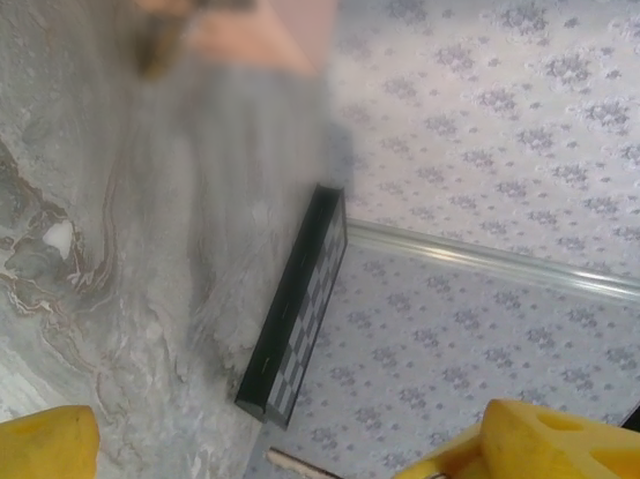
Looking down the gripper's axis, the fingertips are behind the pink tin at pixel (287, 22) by 7.9 inches.
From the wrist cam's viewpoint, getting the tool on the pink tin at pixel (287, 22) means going up.
